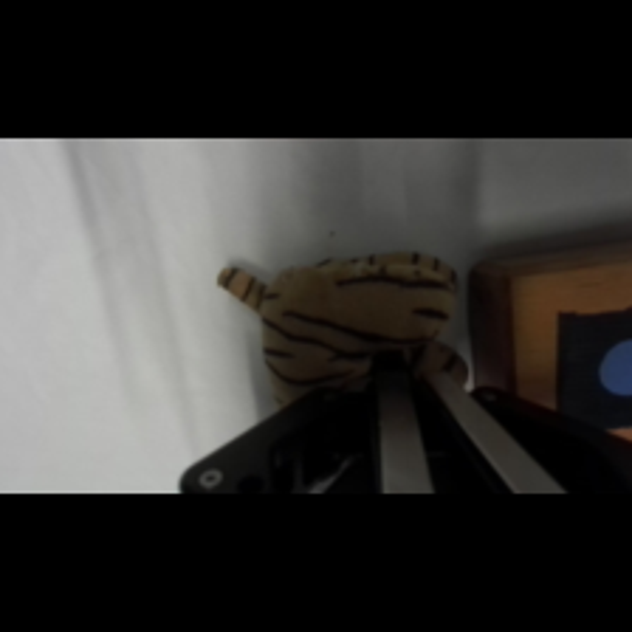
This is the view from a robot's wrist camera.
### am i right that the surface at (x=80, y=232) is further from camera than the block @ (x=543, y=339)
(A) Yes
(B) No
(A)

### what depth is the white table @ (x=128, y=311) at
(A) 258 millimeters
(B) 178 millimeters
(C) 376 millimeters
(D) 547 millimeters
(B)

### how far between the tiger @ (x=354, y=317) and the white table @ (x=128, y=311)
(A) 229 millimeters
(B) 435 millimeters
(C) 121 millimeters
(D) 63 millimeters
(C)

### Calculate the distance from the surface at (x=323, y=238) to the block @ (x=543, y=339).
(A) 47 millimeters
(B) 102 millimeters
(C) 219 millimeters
(B)

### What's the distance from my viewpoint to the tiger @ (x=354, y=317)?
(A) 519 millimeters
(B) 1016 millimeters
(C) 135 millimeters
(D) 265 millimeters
(C)

